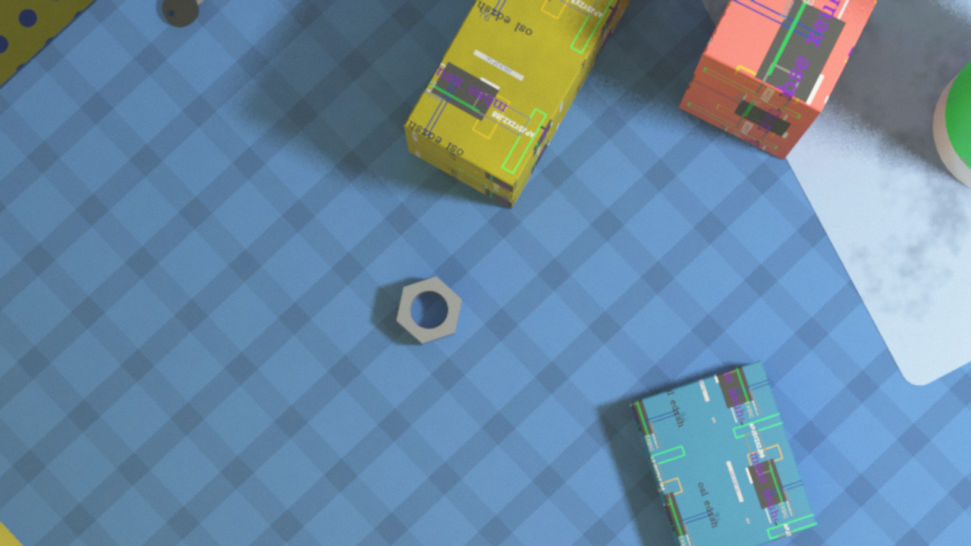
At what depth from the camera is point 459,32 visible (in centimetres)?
141.9

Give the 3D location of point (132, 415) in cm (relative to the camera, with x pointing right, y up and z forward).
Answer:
(-19.3, -7.8, 149.6)

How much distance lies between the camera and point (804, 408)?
1.50 m

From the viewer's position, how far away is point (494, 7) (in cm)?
142.0

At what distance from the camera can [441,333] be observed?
1483 millimetres

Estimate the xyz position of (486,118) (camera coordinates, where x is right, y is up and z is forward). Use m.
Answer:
(0.001, 0.080, 1.414)

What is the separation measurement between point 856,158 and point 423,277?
0.811 ft

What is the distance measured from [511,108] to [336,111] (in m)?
0.14

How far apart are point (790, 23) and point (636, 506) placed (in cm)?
29.6

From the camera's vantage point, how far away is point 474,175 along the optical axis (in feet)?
4.77

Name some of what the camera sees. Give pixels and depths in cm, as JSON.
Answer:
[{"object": "nut", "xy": [419, 291], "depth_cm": 148.6}]

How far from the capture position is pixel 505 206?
59.35 inches

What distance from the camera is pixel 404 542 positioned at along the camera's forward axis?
4.886ft

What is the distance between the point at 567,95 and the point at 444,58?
67mm

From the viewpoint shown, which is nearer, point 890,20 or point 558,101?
point 558,101

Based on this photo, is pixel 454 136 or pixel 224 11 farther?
pixel 224 11

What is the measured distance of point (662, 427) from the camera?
1.47m
